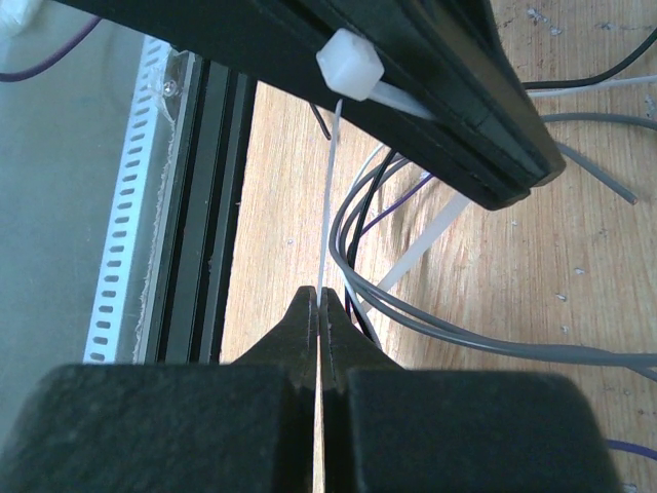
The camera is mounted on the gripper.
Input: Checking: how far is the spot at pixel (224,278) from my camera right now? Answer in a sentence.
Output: From the lens, the spot at pixel (224,278) is about 23.8 centimeters away.
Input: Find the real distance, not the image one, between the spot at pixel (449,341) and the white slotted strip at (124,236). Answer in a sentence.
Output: The spot at pixel (449,341) and the white slotted strip at (124,236) sit about 24.5 centimeters from each other.
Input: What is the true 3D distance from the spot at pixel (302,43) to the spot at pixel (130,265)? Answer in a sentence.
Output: distance from the spot at pixel (302,43) to the spot at pixel (130,265) is roughly 25.7 centimeters
